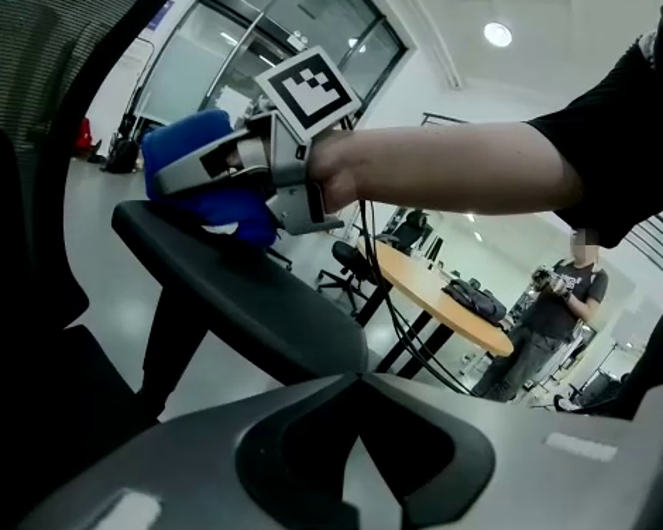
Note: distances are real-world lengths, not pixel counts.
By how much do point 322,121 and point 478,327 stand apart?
3.203 ft

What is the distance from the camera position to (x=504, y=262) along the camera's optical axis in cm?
363.2

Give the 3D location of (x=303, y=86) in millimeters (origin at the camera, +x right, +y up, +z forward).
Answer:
(-24, 137, 138)

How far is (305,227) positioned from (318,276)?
2.16 meters

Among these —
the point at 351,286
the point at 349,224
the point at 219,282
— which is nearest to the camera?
the point at 219,282

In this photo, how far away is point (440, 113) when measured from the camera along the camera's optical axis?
3867 millimetres

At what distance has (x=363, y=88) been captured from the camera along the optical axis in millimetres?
3497

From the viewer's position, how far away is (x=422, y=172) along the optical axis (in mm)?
168

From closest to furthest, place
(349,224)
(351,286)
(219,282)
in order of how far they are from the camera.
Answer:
1. (219,282)
2. (351,286)
3. (349,224)

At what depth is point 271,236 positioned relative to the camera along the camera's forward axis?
0.20 metres

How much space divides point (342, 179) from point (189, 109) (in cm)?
380.1

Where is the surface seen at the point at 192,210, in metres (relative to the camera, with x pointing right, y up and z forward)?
(-0.125, 0.049, 0.175)

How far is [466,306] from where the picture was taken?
0.97m

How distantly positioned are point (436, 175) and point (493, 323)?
3.920 ft

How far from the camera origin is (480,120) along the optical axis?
3.27m

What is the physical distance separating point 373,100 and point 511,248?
4159 millimetres

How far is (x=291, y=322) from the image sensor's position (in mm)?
135

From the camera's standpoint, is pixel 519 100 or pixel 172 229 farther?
pixel 519 100

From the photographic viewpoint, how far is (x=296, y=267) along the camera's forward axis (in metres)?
2.33

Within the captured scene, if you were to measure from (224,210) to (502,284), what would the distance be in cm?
501.2

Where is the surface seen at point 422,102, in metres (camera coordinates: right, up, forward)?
(1.940, 3.698, 3.865)

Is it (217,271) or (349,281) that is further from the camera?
(349,281)

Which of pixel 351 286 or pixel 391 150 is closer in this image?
pixel 391 150
